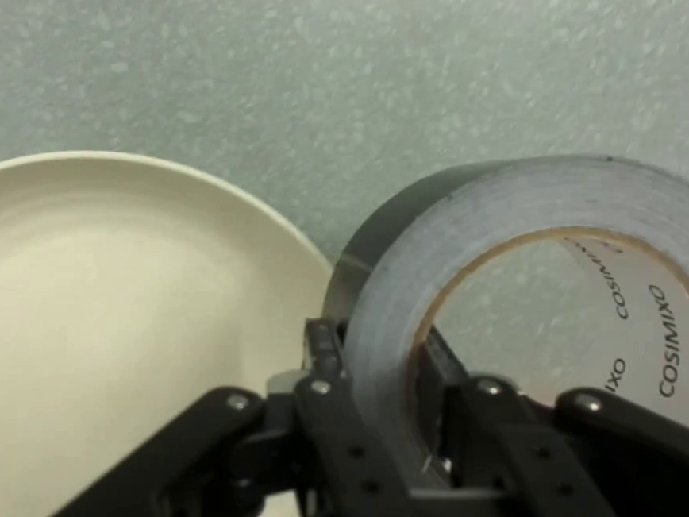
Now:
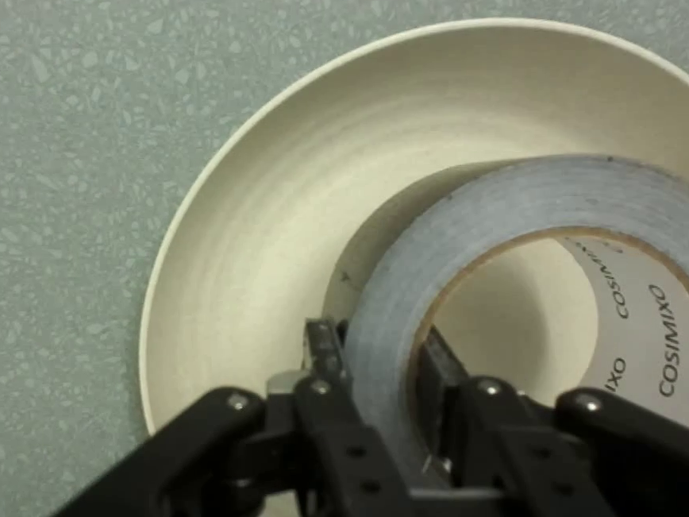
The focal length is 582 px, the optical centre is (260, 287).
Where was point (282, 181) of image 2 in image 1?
[5, 226]
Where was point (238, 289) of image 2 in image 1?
out of view
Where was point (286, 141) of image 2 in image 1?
[9, 198]
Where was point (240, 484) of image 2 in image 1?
on the gripper
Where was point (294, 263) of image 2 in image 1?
[3, 295]
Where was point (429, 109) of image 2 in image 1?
[143, 209]
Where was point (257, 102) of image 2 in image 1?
[4, 152]
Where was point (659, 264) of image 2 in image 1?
moved
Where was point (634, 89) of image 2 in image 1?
[288, 250]
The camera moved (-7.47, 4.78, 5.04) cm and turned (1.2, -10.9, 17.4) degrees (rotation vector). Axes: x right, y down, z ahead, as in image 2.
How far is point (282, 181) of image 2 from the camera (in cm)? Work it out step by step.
Match in image 1: (5, 226)
Lens distortion: small
Without the rotation = (5, 226) rotated by (-1.2, 10.9, -17.4) degrees = (123, 300)
Disparity in x = 123 − 282 = -159 px
Pixels from centre = 123 − 260 = -137 px
Depth = (focal length × move right − pixels from centre × move ahead) ÷ disparity = (582 × (-7.47) − (-137) × 5.04) ÷ (-159) = (-4347.54 − (-690.48)) ÷ (-159) = -3657.06 ÷ (-159) = 23.0 cm
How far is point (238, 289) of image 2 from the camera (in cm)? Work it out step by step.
Match in image 1: out of view, so can't triangulate
Depth by eye ≈ 24.2 cm
